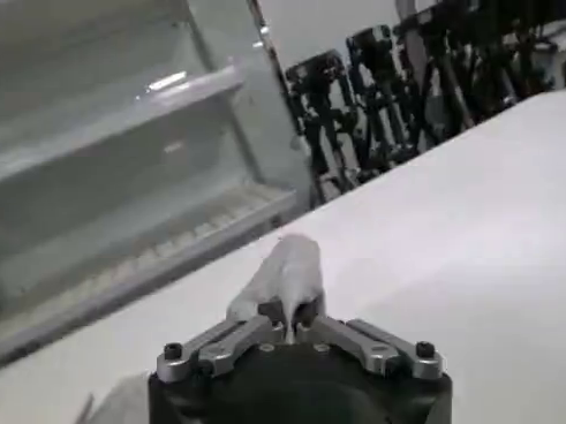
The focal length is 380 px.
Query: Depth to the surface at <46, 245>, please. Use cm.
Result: 117.2 centimetres
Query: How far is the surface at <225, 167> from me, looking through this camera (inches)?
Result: 53.6 inches
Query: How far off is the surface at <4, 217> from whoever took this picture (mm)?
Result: 1119 millimetres
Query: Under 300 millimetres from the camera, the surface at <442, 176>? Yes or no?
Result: no
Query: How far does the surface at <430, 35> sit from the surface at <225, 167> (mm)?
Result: 883 millimetres
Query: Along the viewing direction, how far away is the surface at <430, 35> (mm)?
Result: 1403 millimetres
